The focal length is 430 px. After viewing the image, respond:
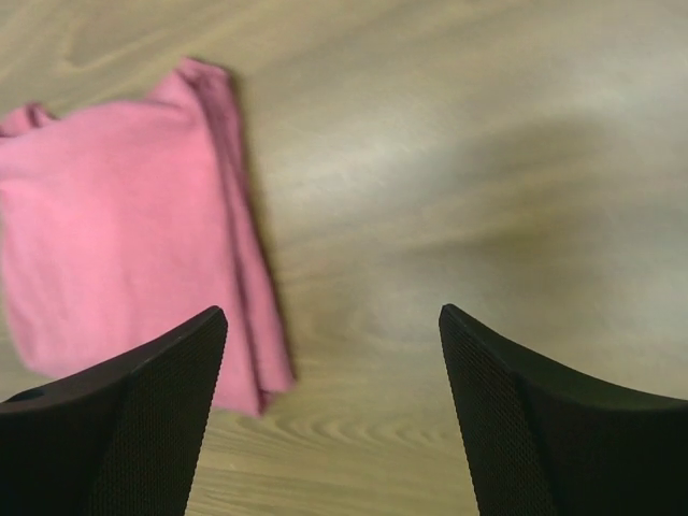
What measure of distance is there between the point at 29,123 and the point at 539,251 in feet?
1.197

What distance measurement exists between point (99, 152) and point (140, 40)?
0.074 meters

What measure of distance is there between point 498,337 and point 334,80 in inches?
6.15

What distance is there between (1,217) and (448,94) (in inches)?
14.53

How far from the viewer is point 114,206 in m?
0.270

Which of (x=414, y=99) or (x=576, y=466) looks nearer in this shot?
(x=576, y=466)

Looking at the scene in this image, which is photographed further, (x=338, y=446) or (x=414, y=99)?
(x=338, y=446)

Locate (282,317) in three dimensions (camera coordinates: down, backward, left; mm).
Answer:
(35, -263, 39)

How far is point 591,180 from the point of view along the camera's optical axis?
0.175m

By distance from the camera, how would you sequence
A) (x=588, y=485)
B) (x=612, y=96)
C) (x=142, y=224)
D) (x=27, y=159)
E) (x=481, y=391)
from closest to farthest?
(x=588, y=485) < (x=481, y=391) < (x=612, y=96) < (x=142, y=224) < (x=27, y=159)

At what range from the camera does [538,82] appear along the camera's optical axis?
0.174 m

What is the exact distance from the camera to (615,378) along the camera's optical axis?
0.189 meters

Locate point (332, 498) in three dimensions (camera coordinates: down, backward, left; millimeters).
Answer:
(159, -282, 9)

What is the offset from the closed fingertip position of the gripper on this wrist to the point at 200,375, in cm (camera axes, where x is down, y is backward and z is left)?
(1.5, 2.3, 3.8)

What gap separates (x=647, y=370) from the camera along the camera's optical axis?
0.598 ft

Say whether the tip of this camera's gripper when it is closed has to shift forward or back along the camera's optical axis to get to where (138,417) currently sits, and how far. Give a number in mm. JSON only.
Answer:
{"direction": "back", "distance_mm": 59}

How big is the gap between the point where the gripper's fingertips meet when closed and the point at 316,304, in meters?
0.101

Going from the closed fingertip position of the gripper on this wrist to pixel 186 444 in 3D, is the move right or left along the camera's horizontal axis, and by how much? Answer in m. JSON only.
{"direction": "left", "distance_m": 0.039}

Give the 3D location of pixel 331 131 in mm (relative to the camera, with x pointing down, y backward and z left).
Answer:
(-67, -220, 7)

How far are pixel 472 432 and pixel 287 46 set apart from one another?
0.200 m

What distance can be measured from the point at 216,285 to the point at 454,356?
0.536ft

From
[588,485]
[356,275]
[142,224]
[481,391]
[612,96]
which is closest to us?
[588,485]

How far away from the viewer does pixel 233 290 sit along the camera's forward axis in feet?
0.820

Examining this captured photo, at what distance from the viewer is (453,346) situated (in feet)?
0.446

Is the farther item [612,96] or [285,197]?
[285,197]

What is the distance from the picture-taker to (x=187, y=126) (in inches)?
9.14

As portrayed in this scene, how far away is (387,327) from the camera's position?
0.763 feet
